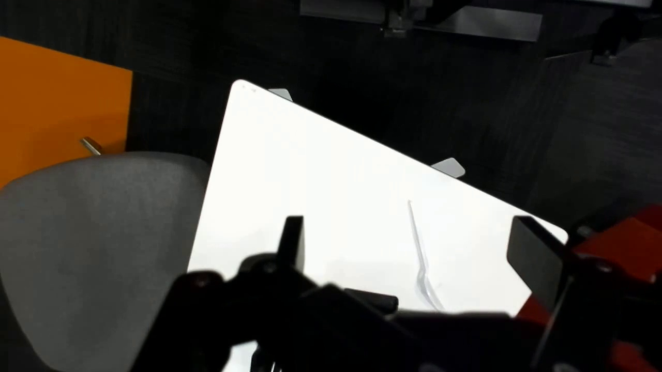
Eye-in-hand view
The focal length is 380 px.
closest to cam between point column 371, row 244 and point column 472, row 53? Reply in plain English. Checking point column 371, row 244 against point column 472, row 53, the one with less depth is point column 371, row 244.
what is distance of the slim pale fork at column 421, row 259 to the camera
Reply in plain English. The camera sees the slim pale fork at column 421, row 259 at a depth of 0.503 metres.
Compared with point column 515, row 105, is point column 241, row 196 farther from the camera? nope
How much is the distance from point column 515, row 105 to point column 472, row 53? Reply in plain English. The segment joining point column 515, row 105 and point column 472, row 53 has a length of 0.198 metres.
Quick one: depth of point column 176, row 44? Reply in plain English. From the lens, point column 176, row 44 is about 1.070 metres away.
